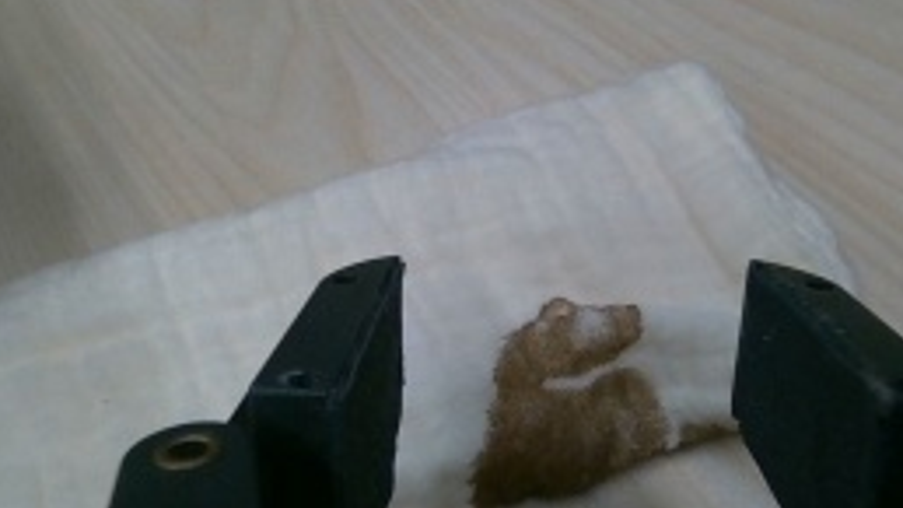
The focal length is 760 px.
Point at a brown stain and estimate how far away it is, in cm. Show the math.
Pixel: (565, 432)
Endpoints: (542, 308), (575, 491)
Apparent size = √((575 - 542)² + (491 - 308)²) = 186 px
Actual size ≈ 3.5 cm
Depth = focal length × actual size / apparent size = 760 × 3.5 / 186 = 14.3 cm
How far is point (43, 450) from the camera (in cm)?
14.3
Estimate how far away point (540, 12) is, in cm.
19.6
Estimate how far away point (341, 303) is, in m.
0.087
